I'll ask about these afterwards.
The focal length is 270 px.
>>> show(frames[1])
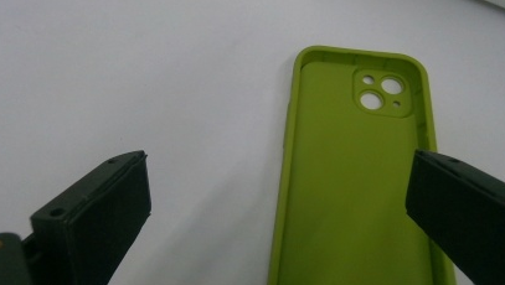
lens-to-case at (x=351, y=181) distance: 5.5 in.
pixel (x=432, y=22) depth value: 7.3 in.
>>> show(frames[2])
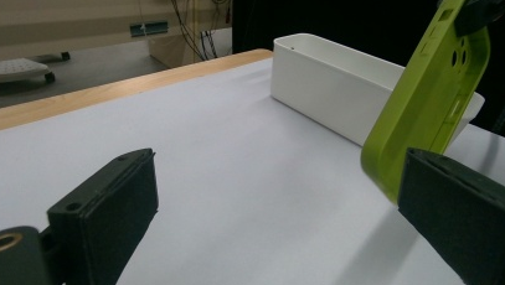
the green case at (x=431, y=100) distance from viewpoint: 7.8 in.
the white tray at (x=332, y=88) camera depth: 14.4 in.
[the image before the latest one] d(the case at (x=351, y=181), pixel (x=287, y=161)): 1.4 in.
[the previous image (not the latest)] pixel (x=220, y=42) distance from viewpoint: 7.2 in.
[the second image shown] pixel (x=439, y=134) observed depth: 8.8 in.
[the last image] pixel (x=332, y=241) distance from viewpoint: 10.0 in.
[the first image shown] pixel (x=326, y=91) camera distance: 6.4 in.
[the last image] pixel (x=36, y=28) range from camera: 44.0 in.
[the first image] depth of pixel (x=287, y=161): 5.6 in.
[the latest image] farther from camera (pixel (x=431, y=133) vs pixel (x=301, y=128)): Pixel (x=301, y=128).
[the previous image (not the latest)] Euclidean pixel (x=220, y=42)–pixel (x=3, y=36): 6.2 in.
